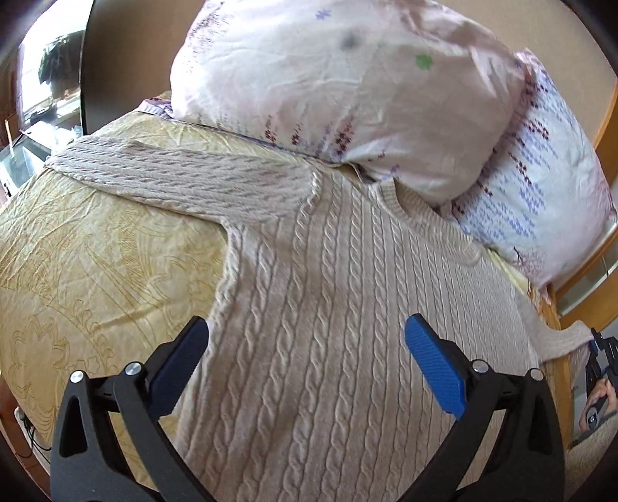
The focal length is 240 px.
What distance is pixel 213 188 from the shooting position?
0.220 meters

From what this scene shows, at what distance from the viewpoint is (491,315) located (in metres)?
0.248

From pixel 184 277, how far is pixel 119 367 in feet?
0.279

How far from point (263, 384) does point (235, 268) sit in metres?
0.085

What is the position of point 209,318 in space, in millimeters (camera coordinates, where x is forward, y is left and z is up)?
(144, 65, -44)

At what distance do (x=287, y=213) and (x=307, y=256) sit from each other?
5.1 cm

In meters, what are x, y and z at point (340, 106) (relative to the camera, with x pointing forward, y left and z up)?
(0.243, -0.039, 0.174)

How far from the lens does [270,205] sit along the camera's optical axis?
23.1 centimetres

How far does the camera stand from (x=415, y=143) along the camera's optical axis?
0.263m

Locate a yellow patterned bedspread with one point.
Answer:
[96, 251]

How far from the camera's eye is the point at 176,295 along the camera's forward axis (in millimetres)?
150

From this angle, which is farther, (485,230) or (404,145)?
(485,230)

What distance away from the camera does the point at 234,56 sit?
8.53 inches

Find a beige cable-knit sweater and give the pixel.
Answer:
(328, 278)

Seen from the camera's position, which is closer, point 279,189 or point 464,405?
point 464,405

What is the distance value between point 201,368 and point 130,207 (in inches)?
6.68

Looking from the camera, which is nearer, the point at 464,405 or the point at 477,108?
the point at 464,405

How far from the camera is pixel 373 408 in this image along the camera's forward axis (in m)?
0.138

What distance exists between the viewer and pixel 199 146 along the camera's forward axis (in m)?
0.275
